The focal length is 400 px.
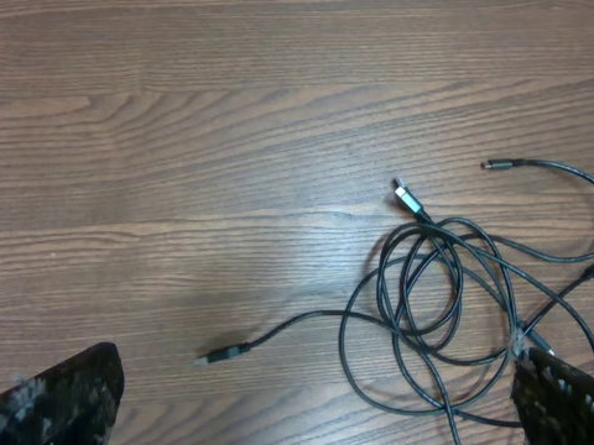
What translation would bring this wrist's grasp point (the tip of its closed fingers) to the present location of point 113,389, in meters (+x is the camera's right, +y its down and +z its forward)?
(-0.047, 0.005, 0.000)

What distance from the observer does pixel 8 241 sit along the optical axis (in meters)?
0.37

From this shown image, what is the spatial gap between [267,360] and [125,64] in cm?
30.8

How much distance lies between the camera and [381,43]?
0.41 m

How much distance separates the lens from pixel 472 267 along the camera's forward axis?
379 millimetres

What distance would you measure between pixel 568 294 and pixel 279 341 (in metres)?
0.29

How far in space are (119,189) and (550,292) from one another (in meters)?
0.41

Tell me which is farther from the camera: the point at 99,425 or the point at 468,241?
the point at 468,241

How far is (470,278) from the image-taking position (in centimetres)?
37.8

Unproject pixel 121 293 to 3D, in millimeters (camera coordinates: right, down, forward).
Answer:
(-154, 63, 365)

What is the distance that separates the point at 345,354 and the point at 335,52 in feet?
0.96

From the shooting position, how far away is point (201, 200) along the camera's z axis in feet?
1.24

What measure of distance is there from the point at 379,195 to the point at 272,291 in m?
0.14

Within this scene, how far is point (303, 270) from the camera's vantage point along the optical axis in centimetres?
37.3

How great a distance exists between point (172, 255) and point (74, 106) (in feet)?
0.55

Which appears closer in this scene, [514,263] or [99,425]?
[99,425]

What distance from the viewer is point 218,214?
14.83 inches

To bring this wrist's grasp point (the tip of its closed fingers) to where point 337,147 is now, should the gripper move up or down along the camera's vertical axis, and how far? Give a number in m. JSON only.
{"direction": "up", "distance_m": 0.106}

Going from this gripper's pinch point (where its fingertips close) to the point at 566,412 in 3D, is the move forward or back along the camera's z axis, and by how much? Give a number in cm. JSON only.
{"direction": "back", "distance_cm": 2.1}

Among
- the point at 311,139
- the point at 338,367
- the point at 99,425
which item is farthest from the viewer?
the point at 311,139

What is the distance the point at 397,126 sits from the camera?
1.294 ft

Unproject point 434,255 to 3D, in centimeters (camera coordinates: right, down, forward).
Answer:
(13.1, 3.1, 37.3)

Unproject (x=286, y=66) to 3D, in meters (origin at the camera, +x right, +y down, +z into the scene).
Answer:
(-0.010, -0.154, 0.398)

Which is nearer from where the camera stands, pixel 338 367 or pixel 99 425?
pixel 99 425

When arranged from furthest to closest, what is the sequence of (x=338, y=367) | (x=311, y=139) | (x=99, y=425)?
(x=311, y=139)
(x=338, y=367)
(x=99, y=425)

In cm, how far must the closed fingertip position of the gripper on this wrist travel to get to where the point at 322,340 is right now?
28.1

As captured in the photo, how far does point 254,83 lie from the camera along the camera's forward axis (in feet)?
1.29
